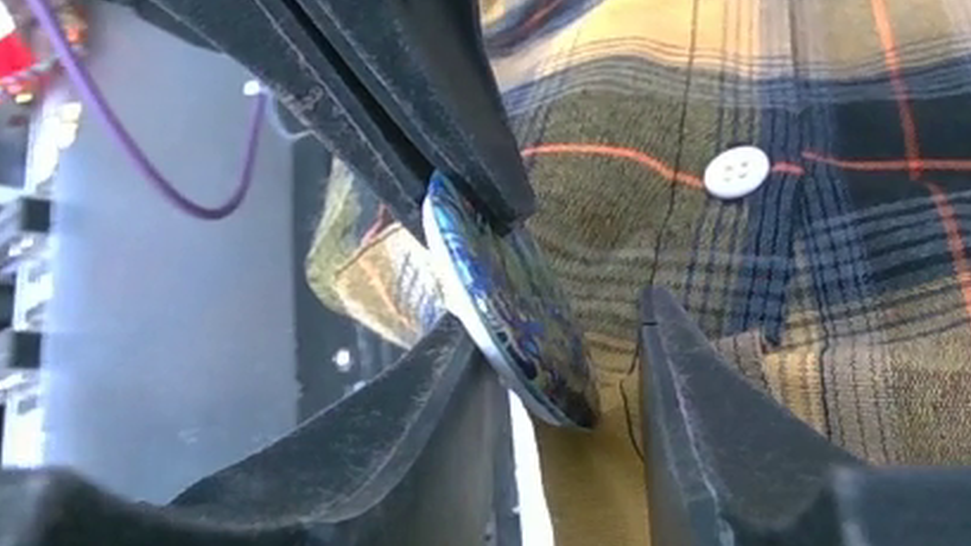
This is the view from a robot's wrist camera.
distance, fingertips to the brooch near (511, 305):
2.4 cm
